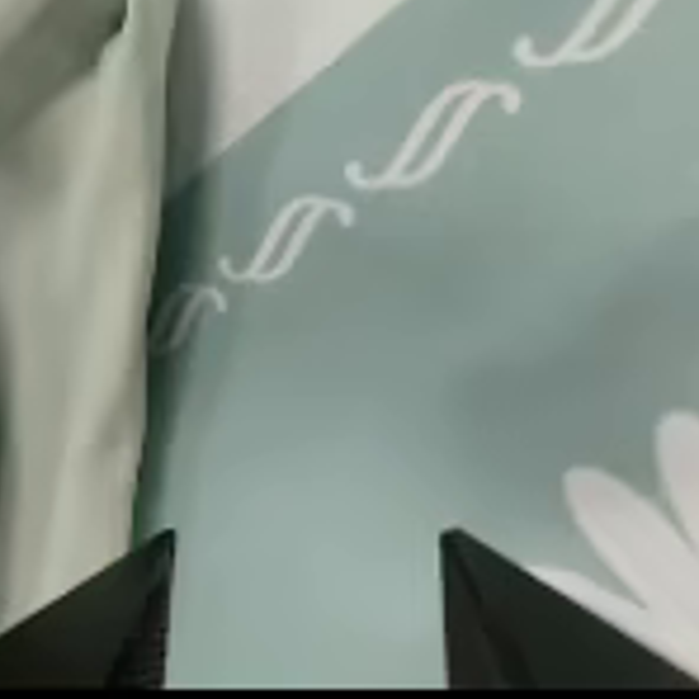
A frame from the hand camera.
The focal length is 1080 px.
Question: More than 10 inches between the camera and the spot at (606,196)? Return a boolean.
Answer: False

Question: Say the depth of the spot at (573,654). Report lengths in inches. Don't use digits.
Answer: Six inches.

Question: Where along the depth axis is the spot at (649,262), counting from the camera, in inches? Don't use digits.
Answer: Six inches.

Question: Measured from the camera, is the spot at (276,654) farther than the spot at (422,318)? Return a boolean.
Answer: True

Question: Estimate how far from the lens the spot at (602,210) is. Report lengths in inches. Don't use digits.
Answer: Seven inches.

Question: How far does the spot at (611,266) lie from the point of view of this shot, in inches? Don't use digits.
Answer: Seven inches.

